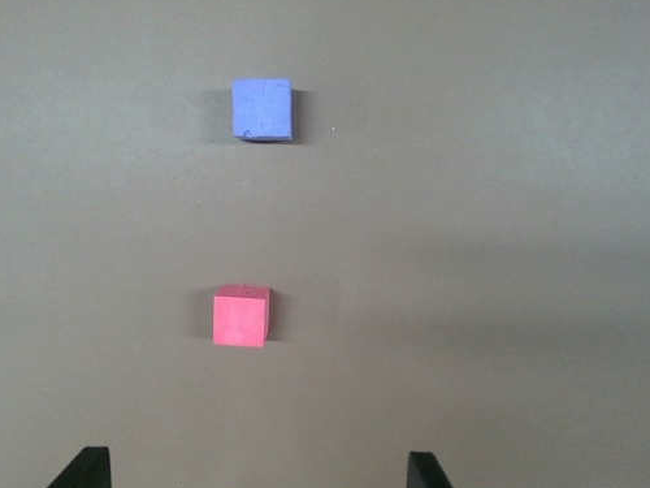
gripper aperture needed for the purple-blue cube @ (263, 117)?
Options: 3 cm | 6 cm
6 cm
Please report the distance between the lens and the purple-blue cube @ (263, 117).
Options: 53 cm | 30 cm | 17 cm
53 cm
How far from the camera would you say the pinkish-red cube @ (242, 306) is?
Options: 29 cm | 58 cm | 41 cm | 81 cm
58 cm
